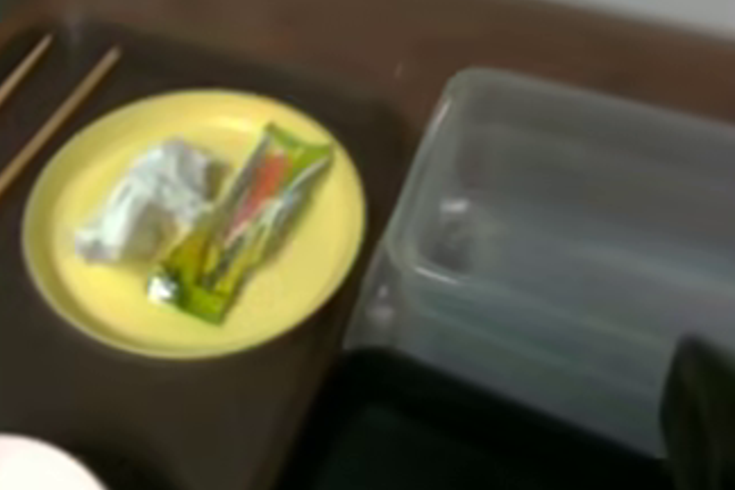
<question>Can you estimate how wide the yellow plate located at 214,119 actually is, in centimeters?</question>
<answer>18.4</answer>
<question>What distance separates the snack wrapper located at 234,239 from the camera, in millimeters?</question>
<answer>394</answer>
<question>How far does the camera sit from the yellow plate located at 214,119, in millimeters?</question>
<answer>469</answer>
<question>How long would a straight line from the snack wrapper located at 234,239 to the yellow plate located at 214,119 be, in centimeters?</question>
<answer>10.2</answer>
